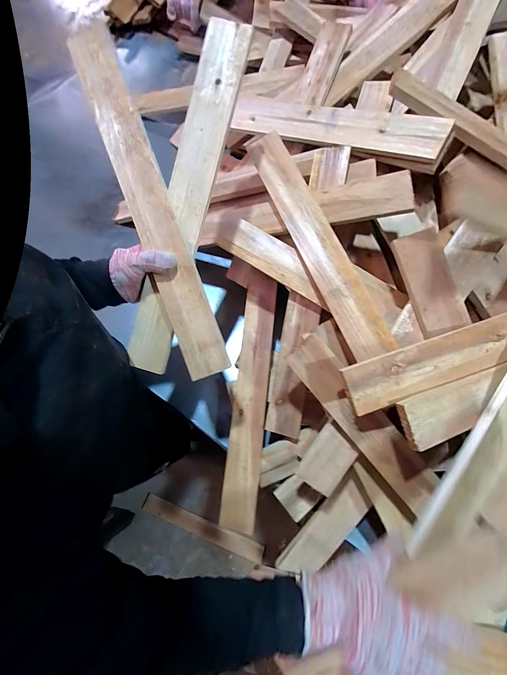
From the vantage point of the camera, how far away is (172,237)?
39.3 centimetres

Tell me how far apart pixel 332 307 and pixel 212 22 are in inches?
16.42

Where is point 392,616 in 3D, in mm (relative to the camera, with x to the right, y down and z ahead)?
(142, 286, 294)

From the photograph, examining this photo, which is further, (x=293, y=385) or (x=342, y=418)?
(x=293, y=385)

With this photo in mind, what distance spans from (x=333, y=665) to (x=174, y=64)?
1555 mm

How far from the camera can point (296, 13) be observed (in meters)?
0.706

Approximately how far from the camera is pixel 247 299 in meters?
0.584

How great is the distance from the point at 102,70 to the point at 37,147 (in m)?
0.598

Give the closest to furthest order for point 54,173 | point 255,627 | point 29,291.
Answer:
point 29,291
point 255,627
point 54,173

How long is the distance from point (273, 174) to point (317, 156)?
85mm

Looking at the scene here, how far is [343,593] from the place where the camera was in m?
0.313

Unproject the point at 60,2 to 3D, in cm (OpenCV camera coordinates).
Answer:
(-71.6, -124.2, 106.1)

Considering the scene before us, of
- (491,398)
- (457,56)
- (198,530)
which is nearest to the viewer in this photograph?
(491,398)

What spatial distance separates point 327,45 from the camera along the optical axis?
0.533 metres

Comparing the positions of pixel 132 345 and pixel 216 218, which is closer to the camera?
pixel 132 345

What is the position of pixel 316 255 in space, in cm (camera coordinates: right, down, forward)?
(10.1, -13.1, 45.8)

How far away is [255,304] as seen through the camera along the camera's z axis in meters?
0.577

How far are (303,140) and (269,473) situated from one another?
620mm

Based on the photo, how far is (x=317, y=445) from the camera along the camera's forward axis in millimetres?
432

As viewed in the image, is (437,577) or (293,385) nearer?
(437,577)

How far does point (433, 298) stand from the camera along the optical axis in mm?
403

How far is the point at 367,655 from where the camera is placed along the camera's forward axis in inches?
11.16

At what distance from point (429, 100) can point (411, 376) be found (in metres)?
0.429
